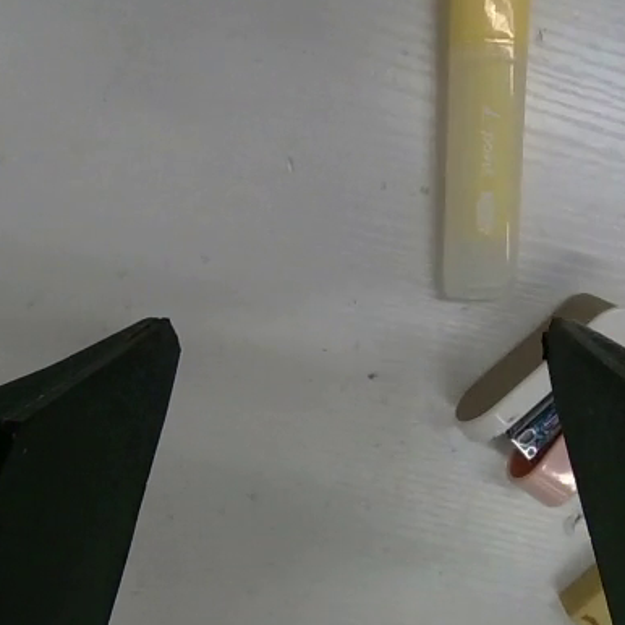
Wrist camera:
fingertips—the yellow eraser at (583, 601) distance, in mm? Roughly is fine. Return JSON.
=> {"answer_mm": 136}
